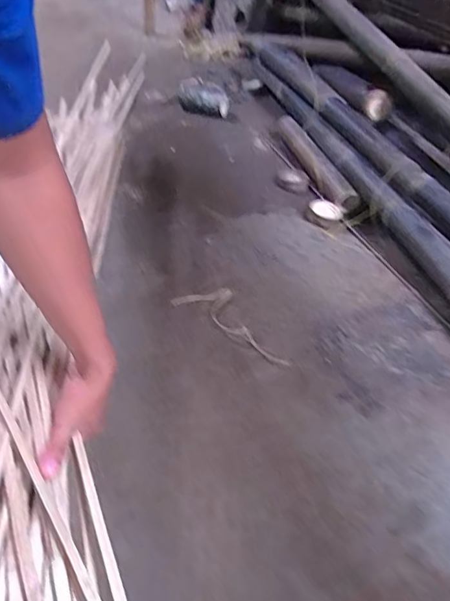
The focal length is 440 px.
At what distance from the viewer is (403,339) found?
904 mm

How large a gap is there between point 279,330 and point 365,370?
0.185 meters

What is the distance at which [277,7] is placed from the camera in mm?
1930

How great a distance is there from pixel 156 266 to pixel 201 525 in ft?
1.954

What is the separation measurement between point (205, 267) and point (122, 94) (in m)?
0.636

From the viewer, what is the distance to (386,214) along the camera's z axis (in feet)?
3.604

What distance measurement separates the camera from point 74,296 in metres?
0.467

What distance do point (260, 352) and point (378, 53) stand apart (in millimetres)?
1042

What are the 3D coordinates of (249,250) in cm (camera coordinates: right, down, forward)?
(6.2, -12.4, 110.2)

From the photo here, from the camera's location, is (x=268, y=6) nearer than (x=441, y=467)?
No

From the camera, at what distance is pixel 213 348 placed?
866 millimetres

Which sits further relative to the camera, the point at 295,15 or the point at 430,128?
the point at 295,15

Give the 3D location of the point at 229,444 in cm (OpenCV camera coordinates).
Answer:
(0.8, 24.2, 74.3)

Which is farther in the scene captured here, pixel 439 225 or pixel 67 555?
pixel 439 225

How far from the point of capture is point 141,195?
49.44 inches

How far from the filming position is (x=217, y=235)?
1.129m

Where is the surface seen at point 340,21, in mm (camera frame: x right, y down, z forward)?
(375, -907, 1438)

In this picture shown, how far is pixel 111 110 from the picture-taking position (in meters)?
1.276

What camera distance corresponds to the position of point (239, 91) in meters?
1.747

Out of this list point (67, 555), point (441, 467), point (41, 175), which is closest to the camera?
point (41, 175)

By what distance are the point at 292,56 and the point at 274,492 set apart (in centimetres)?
149.6

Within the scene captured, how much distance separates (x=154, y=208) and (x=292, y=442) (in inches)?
29.52

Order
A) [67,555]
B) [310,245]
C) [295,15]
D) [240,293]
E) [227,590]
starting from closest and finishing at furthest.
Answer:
[67,555], [227,590], [240,293], [310,245], [295,15]
